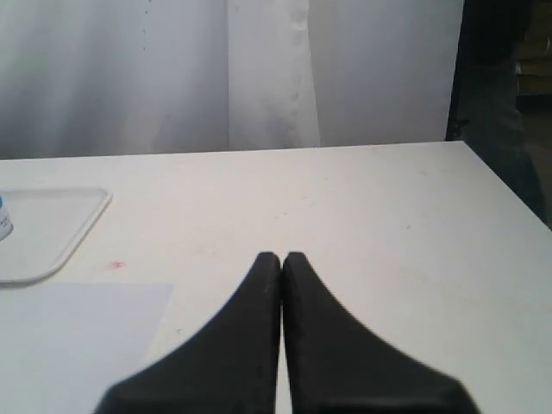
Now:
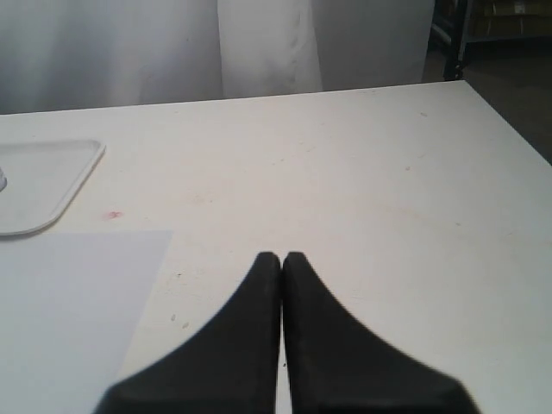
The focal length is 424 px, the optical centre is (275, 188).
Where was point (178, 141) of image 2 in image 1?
[183, 192]
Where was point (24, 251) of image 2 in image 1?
[24, 300]
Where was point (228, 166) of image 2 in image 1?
[232, 218]
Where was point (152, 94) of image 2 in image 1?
[160, 143]
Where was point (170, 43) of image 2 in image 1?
[181, 96]
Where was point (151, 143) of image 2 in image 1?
[157, 193]
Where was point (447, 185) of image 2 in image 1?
[447, 245]
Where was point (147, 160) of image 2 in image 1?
[152, 210]
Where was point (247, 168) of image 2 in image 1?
[250, 221]
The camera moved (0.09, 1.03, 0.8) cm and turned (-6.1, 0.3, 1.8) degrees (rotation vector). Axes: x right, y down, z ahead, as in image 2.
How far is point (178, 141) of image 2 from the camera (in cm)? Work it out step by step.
Match in image 1: (183, 192)
Lens distortion: small
Without the rotation = (183, 192) rotated by (6.1, -0.3, -1.8) degrees = (180, 150)
Disparity in y = 150 - 141 = 9 px, too small to triangulate
Depth ≈ 56.3 cm
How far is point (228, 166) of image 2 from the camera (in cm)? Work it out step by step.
Match in image 1: (232, 218)
Lens distortion: small
Without the rotation = (232, 218) rotated by (6.1, -0.3, -1.8) degrees = (230, 174)
Disparity in y = 174 - 166 = 8 px, too small to triangulate
Depth ≈ 50.6 cm
